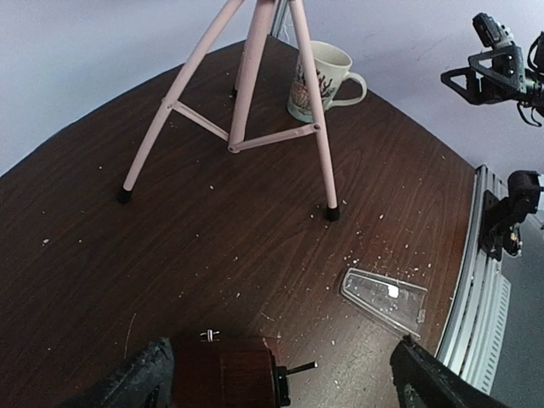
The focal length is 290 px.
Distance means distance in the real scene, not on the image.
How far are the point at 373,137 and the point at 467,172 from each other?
0.284 m

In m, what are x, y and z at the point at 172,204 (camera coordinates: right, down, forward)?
(-0.148, -0.011, 0.372)

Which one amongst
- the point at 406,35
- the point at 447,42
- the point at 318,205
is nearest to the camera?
the point at 318,205

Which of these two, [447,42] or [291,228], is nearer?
[291,228]

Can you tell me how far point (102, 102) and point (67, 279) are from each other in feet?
1.115

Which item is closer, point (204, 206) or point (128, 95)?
point (204, 206)

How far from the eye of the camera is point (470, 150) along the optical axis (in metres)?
0.657

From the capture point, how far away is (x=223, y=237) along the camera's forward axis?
0.366 m

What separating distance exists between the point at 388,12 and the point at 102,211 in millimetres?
747

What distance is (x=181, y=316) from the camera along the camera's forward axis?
0.985 ft

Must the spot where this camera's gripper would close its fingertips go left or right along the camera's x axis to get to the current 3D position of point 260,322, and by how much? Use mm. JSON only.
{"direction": "left", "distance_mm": 24}

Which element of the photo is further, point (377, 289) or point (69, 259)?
point (377, 289)

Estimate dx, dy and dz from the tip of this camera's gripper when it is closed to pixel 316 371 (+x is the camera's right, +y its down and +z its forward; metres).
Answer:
(0.042, 0.136, 0.208)

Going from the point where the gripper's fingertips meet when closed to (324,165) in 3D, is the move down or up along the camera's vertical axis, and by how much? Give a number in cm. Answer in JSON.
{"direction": "up", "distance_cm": 11.1}

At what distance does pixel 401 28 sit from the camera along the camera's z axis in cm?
56.9

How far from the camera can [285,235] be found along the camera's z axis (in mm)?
390

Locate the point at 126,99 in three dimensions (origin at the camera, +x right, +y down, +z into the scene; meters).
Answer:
(-0.291, -0.212, 0.459)

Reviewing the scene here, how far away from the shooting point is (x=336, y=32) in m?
0.676

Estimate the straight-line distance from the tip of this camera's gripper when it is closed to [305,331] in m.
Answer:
0.252

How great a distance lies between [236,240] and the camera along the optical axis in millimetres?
368

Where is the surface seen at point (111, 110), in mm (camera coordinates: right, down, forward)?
(-307, -184, 437)

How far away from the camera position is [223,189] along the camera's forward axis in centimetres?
40.5

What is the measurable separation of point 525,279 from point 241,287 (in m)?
0.617

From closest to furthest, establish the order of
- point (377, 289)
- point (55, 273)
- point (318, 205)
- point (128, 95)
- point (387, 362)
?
1. point (55, 273)
2. point (387, 362)
3. point (377, 289)
4. point (318, 205)
5. point (128, 95)

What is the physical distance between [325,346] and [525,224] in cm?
66.8

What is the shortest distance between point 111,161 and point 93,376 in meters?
0.304

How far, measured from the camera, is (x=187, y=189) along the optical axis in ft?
1.281
